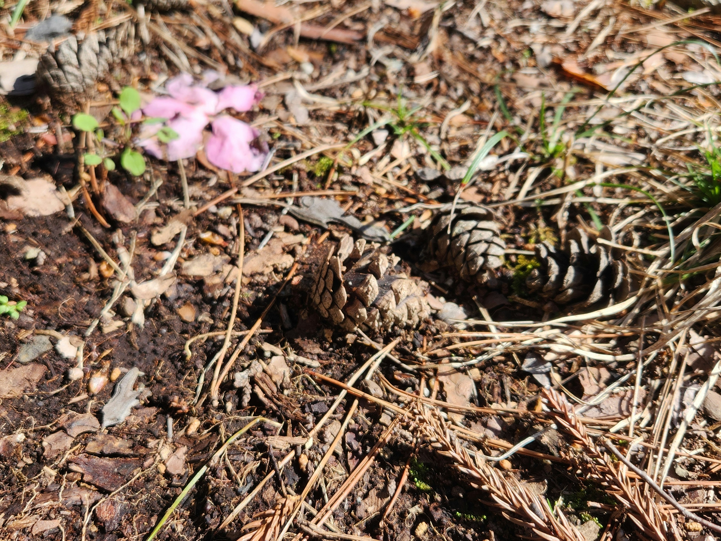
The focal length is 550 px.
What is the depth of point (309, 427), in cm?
20.7
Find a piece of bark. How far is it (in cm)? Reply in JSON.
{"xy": [105, 470], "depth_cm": 19.3}
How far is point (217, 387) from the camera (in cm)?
21.1
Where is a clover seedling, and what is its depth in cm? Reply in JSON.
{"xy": [124, 120], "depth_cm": 24.6}
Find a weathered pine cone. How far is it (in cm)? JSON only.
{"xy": [367, 289], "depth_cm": 20.4}
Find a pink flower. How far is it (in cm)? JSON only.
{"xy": [194, 120], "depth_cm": 26.6}
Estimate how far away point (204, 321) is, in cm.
22.6
